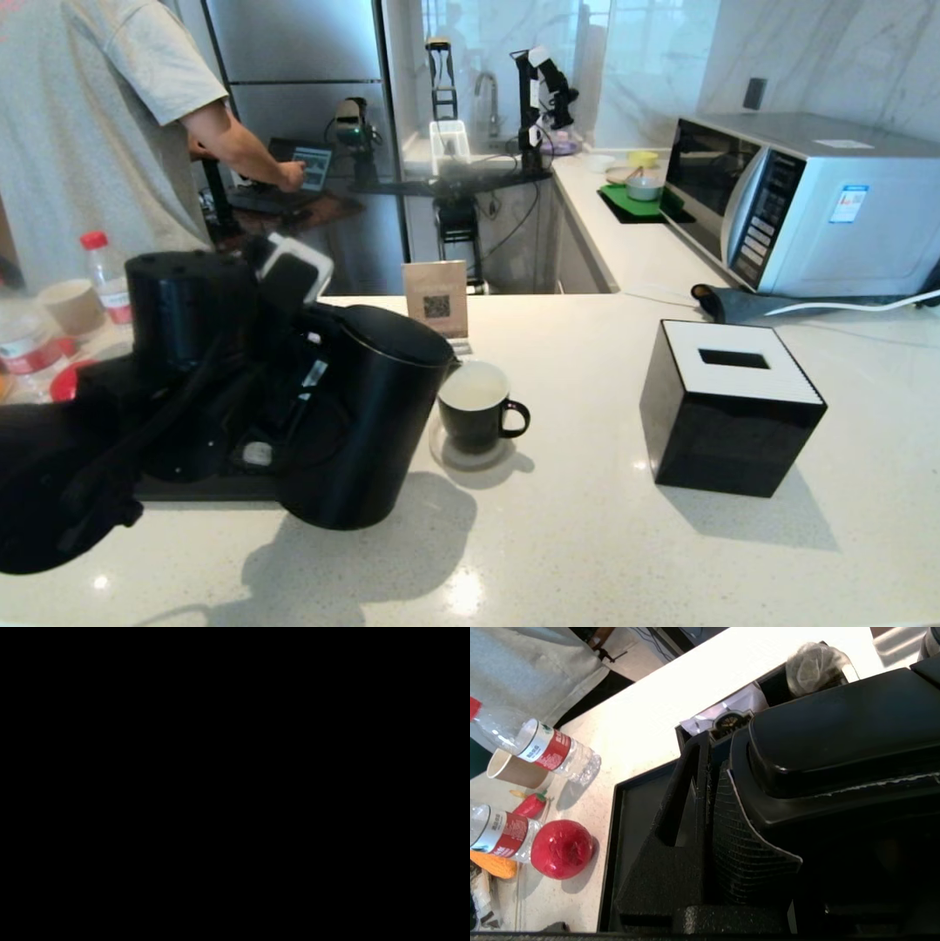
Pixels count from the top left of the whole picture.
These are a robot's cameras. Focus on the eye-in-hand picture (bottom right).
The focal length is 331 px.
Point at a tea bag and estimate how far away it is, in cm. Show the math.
Pixel: (814, 667)
Edge pixels: (785, 675), (848, 656)
Apparent span = √((848 - 785)² + (675 - 656)²) = 66 px
Actual span ≈ 5.2 cm
Distance from the camera = focal length × actual span / apparent span = 331 × 5.2 / 66 = 26.1 cm
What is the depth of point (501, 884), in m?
0.572
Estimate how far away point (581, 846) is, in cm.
44.6
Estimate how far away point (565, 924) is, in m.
0.440
